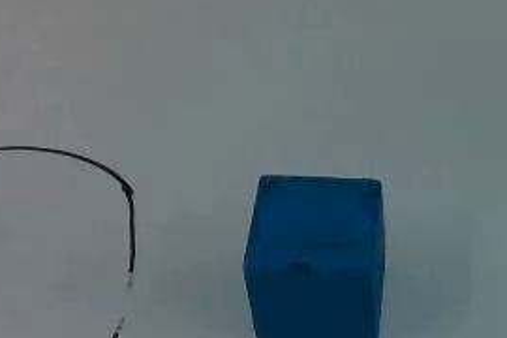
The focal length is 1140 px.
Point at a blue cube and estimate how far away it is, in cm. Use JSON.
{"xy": [316, 261], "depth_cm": 42.6}
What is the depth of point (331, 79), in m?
0.574
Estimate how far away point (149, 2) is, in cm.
61.6
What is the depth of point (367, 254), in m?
0.428
